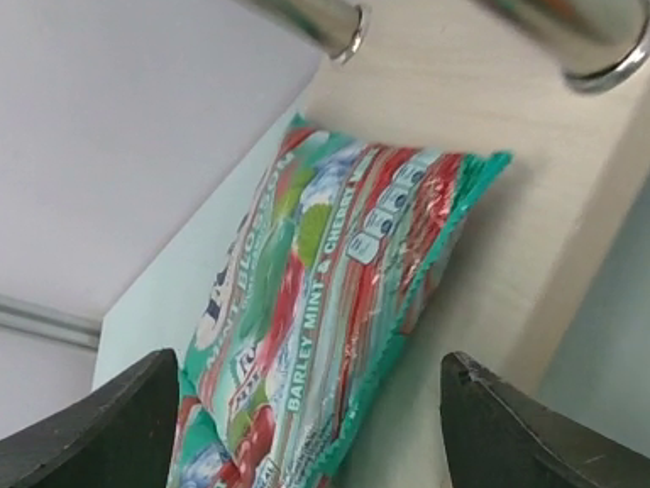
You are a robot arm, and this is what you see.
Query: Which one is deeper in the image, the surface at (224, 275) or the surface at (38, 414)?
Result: The surface at (38, 414)
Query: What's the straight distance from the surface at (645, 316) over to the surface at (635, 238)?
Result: 3 centimeters
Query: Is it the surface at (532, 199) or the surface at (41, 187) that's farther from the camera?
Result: The surface at (41, 187)
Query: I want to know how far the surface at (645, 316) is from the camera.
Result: 22 centimeters
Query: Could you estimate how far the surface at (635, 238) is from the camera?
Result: 23 centimeters
